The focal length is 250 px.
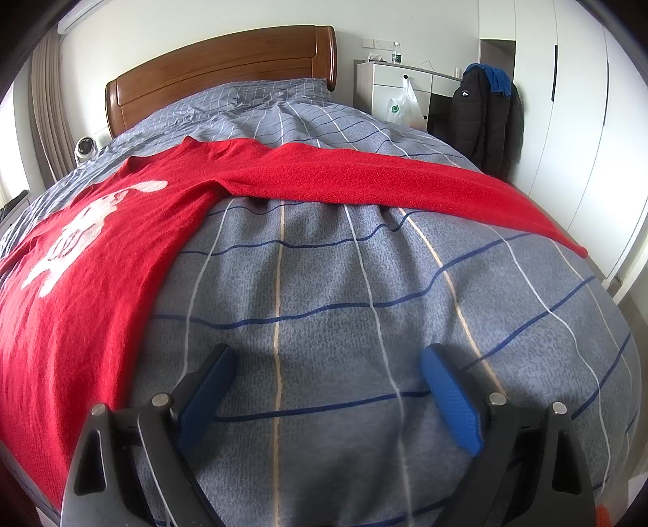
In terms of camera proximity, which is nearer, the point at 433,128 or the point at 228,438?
the point at 228,438

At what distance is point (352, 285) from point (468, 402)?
3.19 inches

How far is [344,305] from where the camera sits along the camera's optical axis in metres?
0.12

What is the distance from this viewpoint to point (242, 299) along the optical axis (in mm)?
120

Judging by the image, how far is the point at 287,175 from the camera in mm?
196

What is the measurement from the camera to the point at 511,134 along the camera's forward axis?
1.13 m

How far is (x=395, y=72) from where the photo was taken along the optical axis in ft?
3.43

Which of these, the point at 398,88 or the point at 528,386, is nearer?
the point at 528,386

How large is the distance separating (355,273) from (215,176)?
0.17 meters

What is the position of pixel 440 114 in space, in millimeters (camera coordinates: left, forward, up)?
(-747, 1262, 1076)

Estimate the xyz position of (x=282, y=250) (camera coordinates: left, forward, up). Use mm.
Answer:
(26, 146, 16)

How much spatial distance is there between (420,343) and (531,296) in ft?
0.21

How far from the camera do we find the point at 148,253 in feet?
0.44

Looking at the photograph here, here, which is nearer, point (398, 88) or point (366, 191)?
point (366, 191)

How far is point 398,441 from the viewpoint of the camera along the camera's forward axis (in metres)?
0.08

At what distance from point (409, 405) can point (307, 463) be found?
0.148ft

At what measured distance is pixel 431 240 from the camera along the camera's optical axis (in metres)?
0.14
